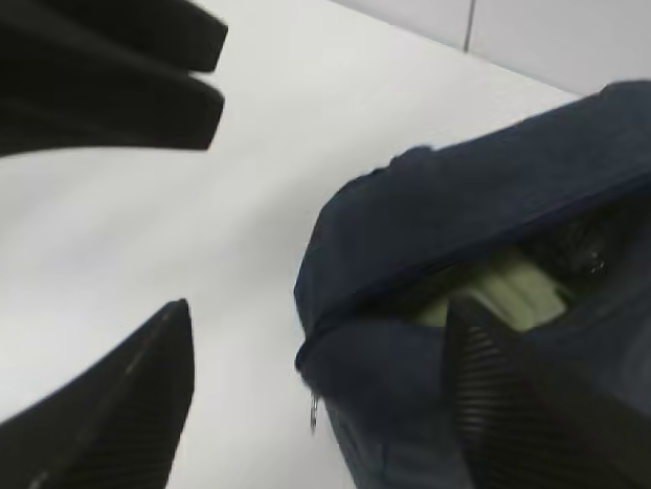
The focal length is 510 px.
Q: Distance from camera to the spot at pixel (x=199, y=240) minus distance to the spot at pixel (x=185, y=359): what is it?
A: approx. 35.2 cm
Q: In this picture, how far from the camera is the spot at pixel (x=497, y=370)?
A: approx. 9.2 cm
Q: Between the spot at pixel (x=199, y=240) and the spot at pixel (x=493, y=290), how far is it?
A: approx. 29.9 cm
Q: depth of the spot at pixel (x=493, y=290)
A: approx. 23.3 cm
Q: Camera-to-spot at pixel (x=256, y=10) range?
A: approx. 72.2 cm
